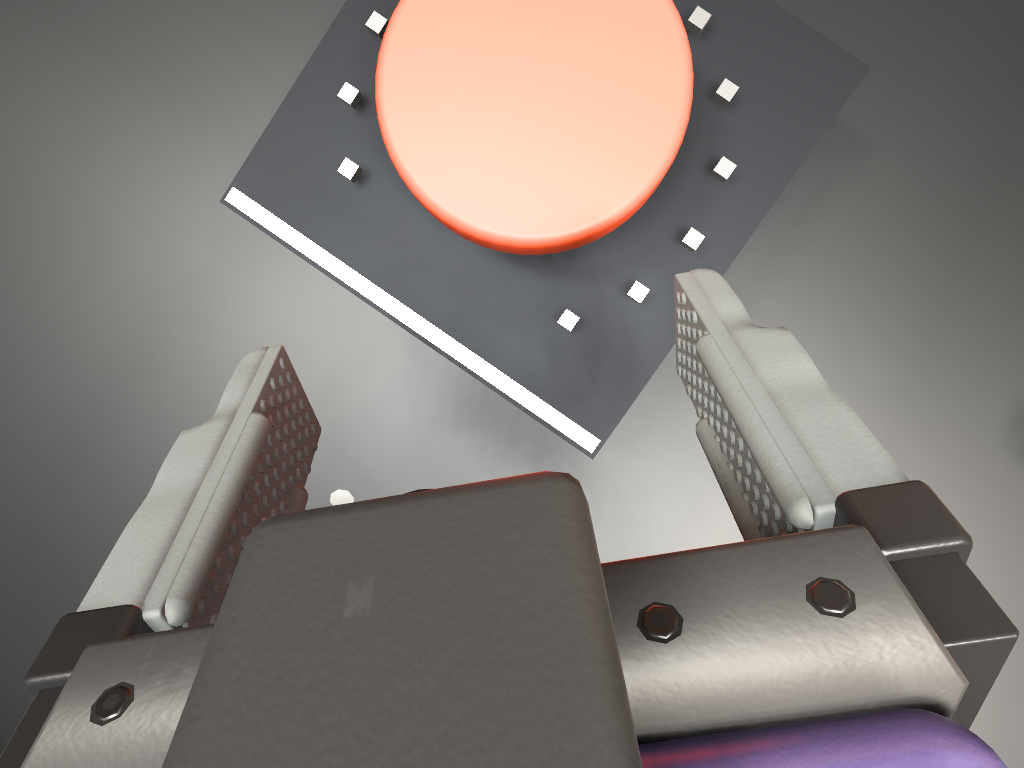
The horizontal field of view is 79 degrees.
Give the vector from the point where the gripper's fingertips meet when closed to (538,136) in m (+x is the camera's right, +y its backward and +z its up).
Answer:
(0.015, -0.036, 0.070)

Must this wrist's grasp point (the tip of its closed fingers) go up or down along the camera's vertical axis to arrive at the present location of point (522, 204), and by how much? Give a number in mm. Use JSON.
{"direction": "up", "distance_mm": 49}

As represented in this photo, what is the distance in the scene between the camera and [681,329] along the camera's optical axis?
146mm

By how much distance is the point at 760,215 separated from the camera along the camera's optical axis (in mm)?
238

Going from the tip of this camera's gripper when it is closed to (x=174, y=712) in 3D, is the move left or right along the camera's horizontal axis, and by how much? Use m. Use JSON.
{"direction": "left", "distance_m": 0.030}

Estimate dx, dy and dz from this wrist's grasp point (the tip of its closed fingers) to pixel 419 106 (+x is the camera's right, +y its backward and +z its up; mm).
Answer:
(-22, -37, 80)

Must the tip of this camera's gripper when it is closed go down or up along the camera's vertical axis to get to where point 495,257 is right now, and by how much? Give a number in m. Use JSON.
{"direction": "up", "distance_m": 0.042}

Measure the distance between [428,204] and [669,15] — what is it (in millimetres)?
93

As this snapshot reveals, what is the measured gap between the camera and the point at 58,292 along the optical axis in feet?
1.054

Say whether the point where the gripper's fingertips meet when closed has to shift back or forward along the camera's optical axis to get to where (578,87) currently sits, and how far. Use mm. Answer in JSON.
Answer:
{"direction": "forward", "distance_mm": 34}

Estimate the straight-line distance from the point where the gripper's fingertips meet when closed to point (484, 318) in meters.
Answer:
0.089

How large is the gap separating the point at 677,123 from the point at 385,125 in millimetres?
90

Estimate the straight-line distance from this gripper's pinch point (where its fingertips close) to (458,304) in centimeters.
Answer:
9.2

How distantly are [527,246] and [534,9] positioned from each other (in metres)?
0.072

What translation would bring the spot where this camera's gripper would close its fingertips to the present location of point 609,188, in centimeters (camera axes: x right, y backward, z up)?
(3.7, -3.5, 5.3)

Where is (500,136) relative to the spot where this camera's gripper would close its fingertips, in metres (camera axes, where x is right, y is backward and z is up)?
(0.003, -0.036, 0.070)

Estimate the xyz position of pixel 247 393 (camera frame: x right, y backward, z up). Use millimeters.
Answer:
(-58, -137, -2)

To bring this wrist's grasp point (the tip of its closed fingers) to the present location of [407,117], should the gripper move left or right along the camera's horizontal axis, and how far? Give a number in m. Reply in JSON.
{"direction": "left", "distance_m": 0.026}

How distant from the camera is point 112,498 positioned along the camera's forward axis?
0.325m

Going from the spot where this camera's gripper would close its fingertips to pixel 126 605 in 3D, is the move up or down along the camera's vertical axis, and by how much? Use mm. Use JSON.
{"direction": "down", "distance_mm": 39}
